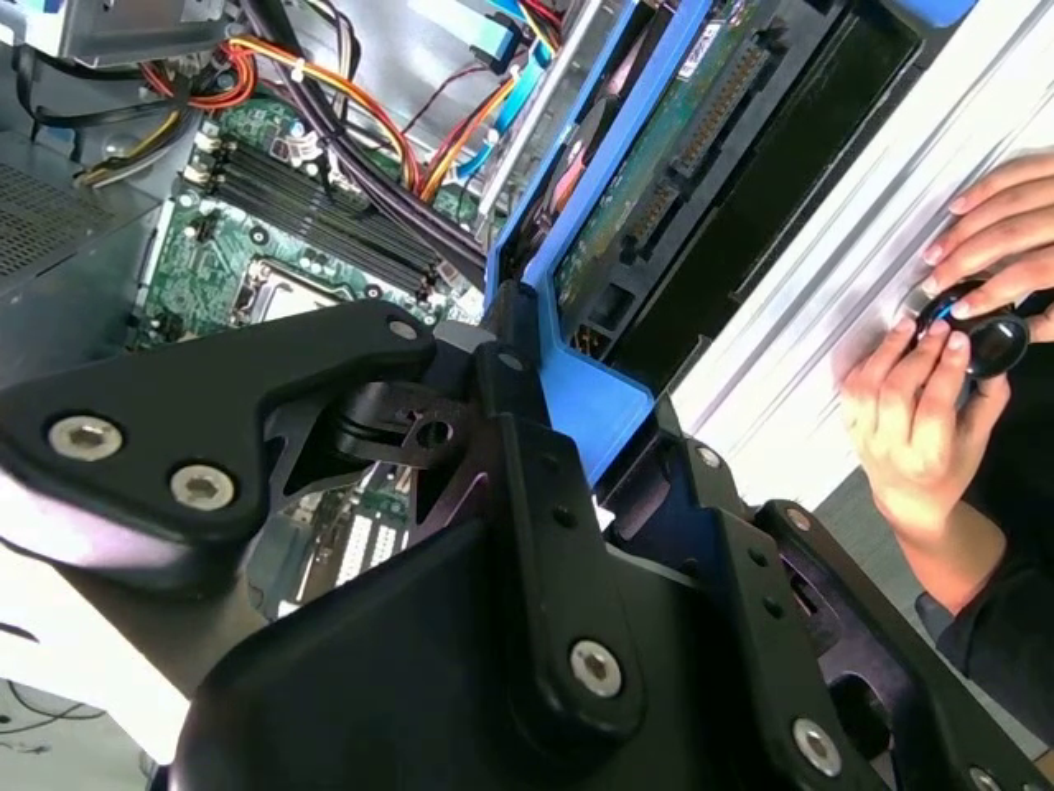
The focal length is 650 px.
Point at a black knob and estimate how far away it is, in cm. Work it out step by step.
Pixel: (1000, 338)
Endpoints: (938, 297), (1010, 368)
Apparent size = sqrt((1010 - 938)**2 + (368 - 297)**2) = 101 px
Physical size ~ 6.3 cm
Distance = focal length * physical size / apparent size = 650 * 6.3 / 101 = 40.5 cm
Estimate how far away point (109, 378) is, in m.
0.073
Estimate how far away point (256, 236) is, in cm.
39.0
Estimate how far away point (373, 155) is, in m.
0.370
